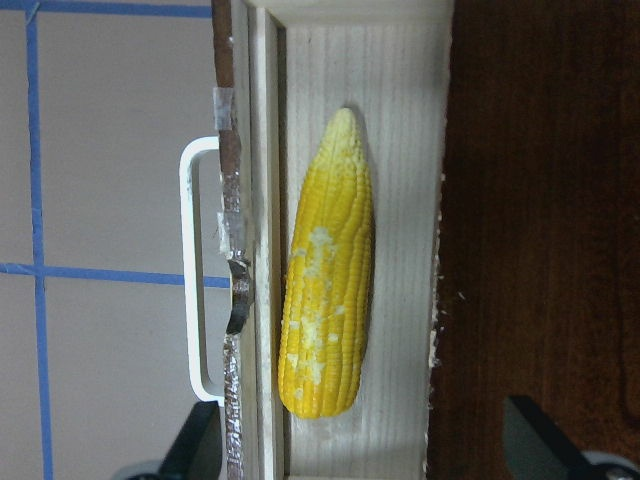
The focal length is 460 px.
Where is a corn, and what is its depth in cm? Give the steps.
Pixel: (330, 260)
Edges: (315, 417), (345, 108)
Size in the image = √((345 - 315)² + (417 - 108)²) = 310 px
True size ≈ 19.0 cm
Distance from the camera = focal length · true size / size in the image = 460 · 19.0 / 310 = 28.2 cm
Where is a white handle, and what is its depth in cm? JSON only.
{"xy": [203, 145], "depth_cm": 27.7}
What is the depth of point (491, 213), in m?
0.21
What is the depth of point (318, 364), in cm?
27.8
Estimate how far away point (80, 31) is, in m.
0.41
